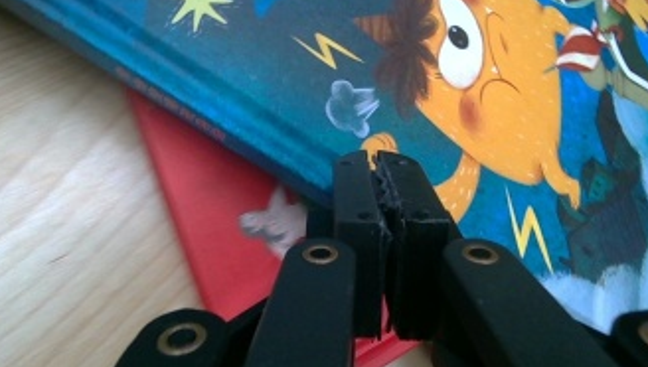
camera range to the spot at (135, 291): 11.0 centimeters
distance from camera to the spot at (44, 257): 10.4 centimeters
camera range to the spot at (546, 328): 5.5 centimeters
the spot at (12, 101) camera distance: 11.0 centimeters
